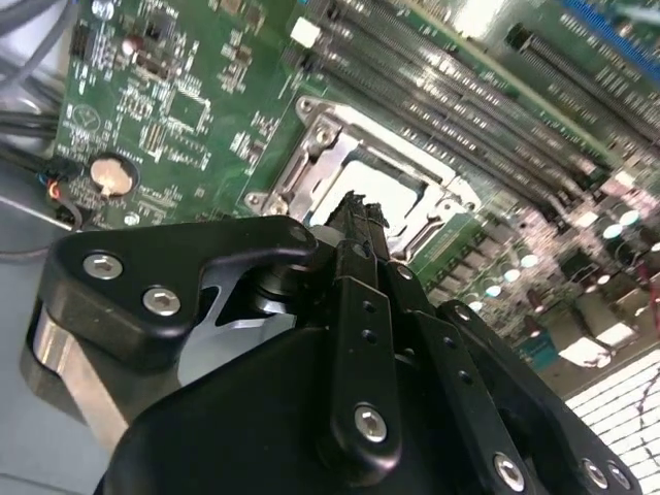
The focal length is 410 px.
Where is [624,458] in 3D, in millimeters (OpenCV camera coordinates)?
(147, 105, 200)

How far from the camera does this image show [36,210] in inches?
8.37

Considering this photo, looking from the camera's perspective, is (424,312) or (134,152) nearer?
(424,312)

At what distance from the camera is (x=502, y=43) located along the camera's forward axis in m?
0.160

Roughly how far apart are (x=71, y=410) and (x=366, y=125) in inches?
5.89

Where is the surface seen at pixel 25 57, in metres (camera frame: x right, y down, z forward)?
(-0.140, -0.087, 0.187)

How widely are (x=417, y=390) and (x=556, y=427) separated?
3.1 centimetres

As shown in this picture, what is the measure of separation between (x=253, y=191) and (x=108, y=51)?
0.279 ft

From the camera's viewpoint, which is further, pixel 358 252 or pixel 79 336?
pixel 358 252

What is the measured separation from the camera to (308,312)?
109 millimetres

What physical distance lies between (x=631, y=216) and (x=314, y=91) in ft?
0.531

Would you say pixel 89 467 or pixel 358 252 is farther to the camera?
pixel 89 467

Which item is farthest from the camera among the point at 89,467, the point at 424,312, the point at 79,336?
the point at 89,467

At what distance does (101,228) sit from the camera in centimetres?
22.6

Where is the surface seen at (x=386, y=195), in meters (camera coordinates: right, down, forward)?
(0.028, -0.024, 0.196)

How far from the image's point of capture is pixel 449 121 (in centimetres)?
17.8

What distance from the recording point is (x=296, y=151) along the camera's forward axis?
0.188 m

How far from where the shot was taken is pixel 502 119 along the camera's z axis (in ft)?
0.578

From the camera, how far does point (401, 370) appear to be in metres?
0.089

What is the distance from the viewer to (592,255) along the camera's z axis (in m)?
0.219

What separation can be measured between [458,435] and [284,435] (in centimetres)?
3.0

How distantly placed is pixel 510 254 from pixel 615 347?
0.077 metres

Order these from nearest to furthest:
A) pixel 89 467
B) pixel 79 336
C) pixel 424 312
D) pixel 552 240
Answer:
1. pixel 79 336
2. pixel 424 312
3. pixel 89 467
4. pixel 552 240
